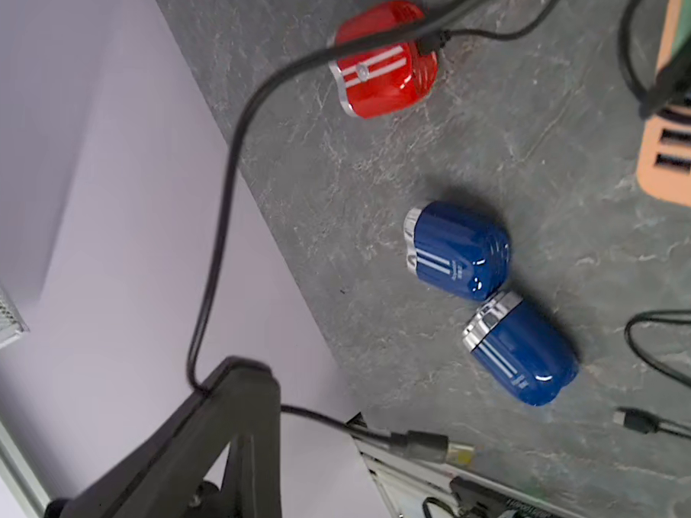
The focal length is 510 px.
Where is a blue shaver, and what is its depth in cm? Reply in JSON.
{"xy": [460, 248], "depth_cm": 32.4}
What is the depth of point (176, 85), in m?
0.645
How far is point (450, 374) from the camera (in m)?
0.455
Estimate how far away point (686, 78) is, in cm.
12.8
